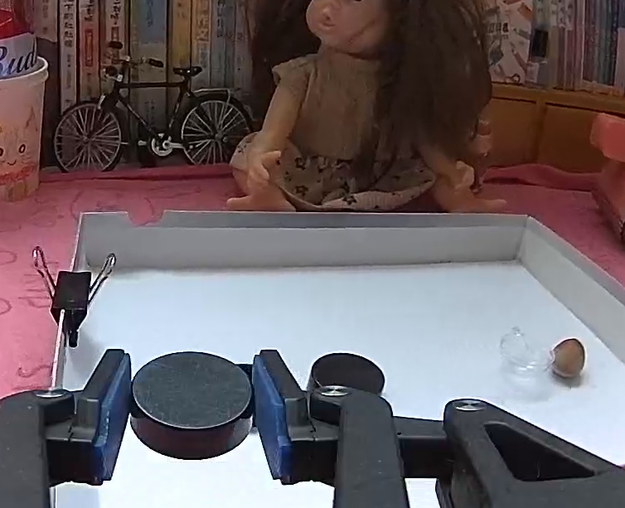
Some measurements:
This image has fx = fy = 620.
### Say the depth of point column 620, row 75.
27.0in

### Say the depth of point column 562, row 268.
15.2in

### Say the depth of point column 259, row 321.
12.7in

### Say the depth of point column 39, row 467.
2.9in

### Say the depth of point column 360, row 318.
13.3in

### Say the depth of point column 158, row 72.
20.1in

